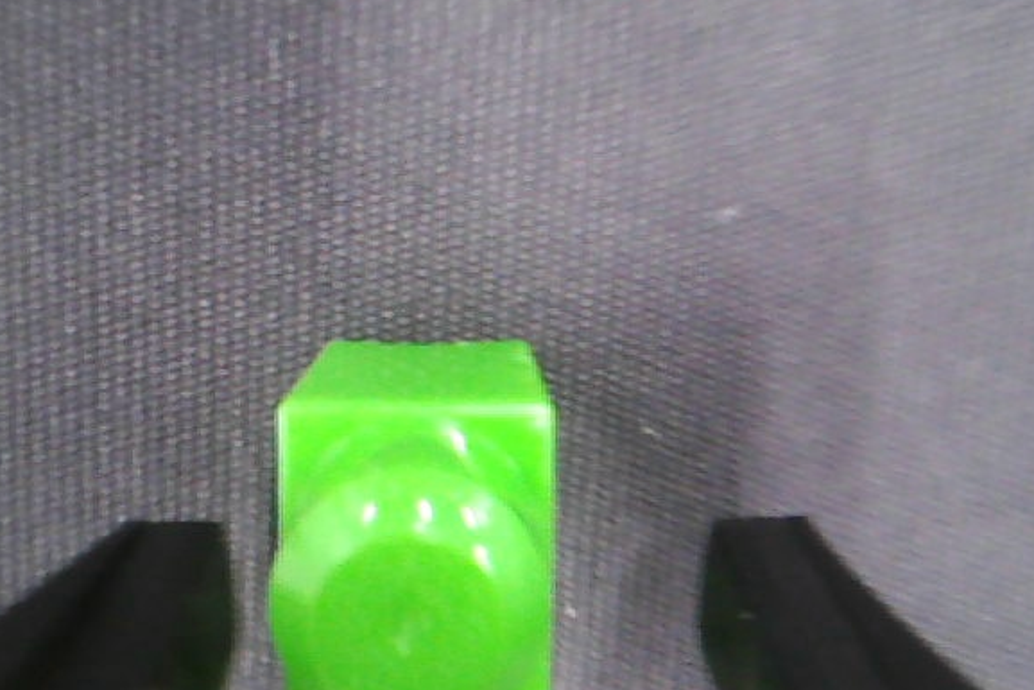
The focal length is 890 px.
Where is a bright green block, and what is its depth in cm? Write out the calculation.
Position in the image: (413, 577)
Edges: (275, 567), (552, 567)
Size in the image = 552 − 275 = 277 px
Actual size ≈ 2.9 cm
Depth = focal length × actual size / size in the image = 890 × 2.9 / 277 = 9.3 cm
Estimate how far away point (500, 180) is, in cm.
13.1
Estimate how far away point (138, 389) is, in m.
0.137
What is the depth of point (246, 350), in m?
0.135
